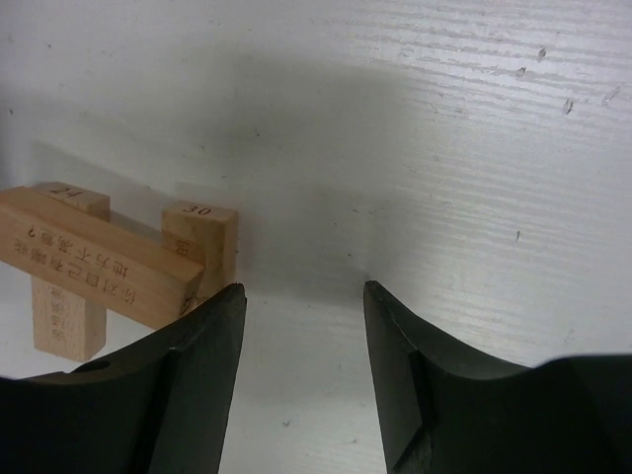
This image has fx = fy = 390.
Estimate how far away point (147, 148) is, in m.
0.146
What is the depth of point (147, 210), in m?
0.154
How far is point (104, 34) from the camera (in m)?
0.134
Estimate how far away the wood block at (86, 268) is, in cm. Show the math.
Physical size ~ 2.7 cm
Endpoints: (76, 293), (107, 223)
Size in the image = sqrt((107 - 76)**2 + (293 - 223)**2) = 77 px
Depth = focal length * physical size / size in the image = 390 * 2.7 / 77 = 13.7 cm
